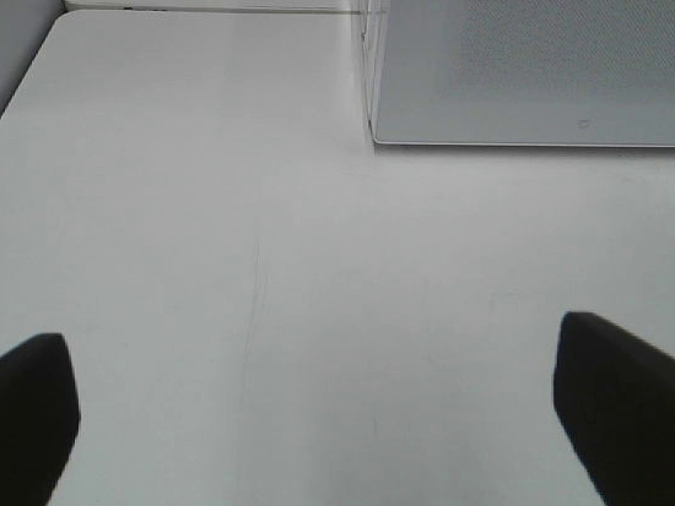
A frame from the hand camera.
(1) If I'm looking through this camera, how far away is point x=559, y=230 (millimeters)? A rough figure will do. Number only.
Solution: 493
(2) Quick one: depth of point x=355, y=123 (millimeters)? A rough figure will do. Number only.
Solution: 578
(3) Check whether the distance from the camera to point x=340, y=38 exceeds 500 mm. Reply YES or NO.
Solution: YES.
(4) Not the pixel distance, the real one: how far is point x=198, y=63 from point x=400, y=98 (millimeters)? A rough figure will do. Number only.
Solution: 259
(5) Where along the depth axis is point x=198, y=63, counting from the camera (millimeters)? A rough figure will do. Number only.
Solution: 639
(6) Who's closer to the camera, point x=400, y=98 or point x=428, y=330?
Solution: point x=428, y=330
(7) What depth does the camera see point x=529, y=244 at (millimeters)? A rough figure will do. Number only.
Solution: 484
